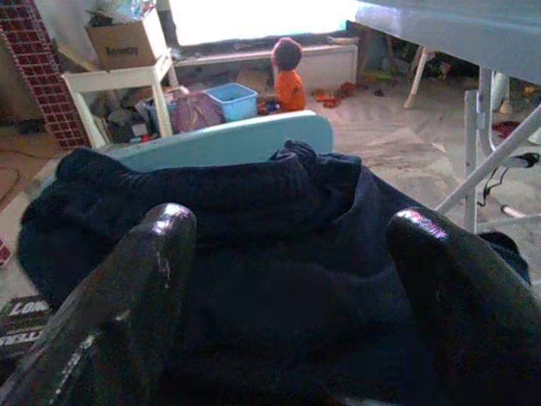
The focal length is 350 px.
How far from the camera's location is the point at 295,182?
0.724ft

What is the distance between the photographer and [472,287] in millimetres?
64

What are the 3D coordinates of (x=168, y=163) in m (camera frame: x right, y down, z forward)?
(-0.124, -0.046, 0.406)

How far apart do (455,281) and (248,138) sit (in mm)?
388

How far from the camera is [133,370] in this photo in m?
0.06

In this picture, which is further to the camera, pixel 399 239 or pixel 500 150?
pixel 500 150

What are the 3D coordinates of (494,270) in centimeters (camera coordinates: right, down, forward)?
(4.2, 1.3, 6.5)

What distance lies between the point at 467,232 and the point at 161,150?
0.37 meters

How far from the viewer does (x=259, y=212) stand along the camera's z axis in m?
0.22

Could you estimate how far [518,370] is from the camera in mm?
55

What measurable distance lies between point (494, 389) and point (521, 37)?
0.39 metres

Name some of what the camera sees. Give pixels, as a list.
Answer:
- cardboard box (128, 41)

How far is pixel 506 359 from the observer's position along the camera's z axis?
0.188ft

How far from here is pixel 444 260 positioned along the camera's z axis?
0.07 m

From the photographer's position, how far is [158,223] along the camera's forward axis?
0.265 ft

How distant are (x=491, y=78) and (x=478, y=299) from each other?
80.7cm

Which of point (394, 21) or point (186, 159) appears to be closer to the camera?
point (186, 159)

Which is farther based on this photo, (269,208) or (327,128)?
(327,128)
